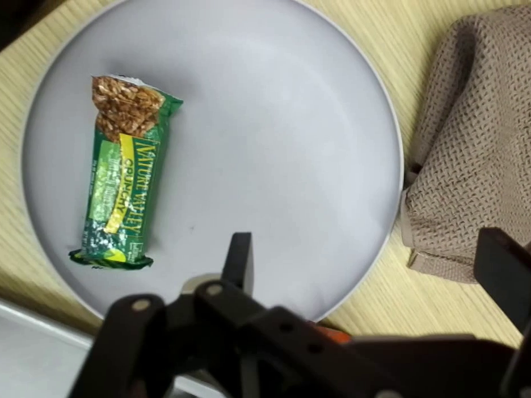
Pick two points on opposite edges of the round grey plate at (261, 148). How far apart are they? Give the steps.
True span ~ 26.2 cm
Edges: (20, 155), (401, 161)
Span in the image = sqrt((401 - 20)**2 + (161 - 155)**2) = 381 px
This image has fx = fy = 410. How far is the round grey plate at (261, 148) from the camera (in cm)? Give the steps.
Distance from the camera = focal length * true span / span in the image = 410 * 26.2 / 381 = 28.2 cm
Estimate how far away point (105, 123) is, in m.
0.264
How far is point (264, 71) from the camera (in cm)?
29.1
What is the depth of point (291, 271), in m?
0.330
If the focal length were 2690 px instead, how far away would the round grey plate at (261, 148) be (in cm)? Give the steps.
Distance from the camera = focal length * true span / span in the image = 2690 * 26.2 / 381 = 185.0 cm
